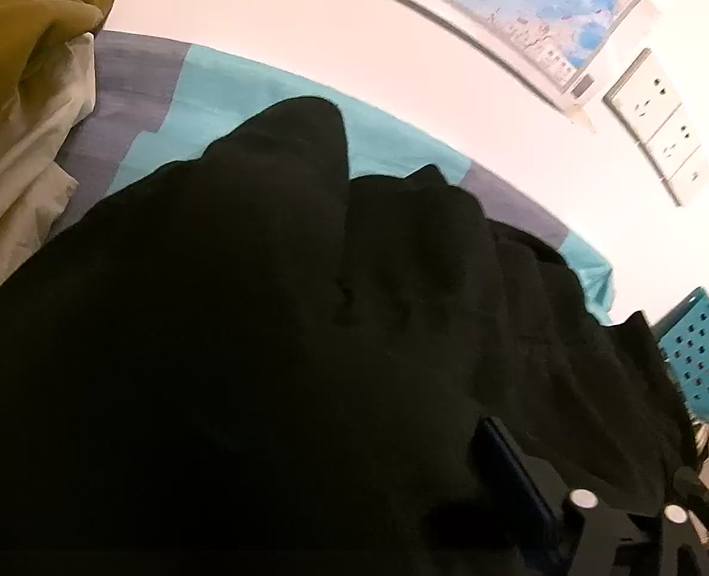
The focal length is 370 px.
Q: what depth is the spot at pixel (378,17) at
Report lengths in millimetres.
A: 216 mm
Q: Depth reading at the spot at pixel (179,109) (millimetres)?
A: 220 mm
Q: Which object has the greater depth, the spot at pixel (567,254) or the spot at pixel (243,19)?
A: the spot at pixel (567,254)
